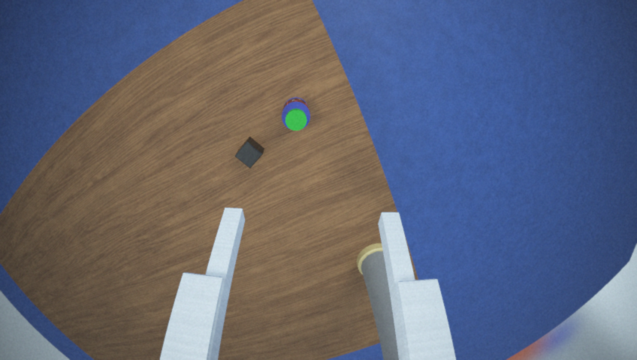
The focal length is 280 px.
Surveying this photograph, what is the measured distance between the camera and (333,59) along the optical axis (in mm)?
434

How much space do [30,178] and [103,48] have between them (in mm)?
932

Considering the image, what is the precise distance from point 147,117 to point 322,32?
34.8cm

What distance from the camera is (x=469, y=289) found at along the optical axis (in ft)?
6.407

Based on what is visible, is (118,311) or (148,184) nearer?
(148,184)

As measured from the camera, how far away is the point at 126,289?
616 millimetres

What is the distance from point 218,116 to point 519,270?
104.15 inches

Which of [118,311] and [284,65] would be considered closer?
[284,65]

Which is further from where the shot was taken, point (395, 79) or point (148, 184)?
point (395, 79)

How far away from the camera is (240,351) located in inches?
29.70

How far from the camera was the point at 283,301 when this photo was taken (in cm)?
65.7

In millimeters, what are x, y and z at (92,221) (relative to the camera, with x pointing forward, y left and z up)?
(520, 552, -102)

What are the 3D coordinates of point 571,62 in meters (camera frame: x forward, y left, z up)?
(1.210, -1.707, 0.794)

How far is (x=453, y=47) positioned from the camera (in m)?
1.176

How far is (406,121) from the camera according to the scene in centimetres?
132.4

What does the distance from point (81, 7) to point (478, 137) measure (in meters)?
2.318

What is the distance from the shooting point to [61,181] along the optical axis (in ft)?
1.540
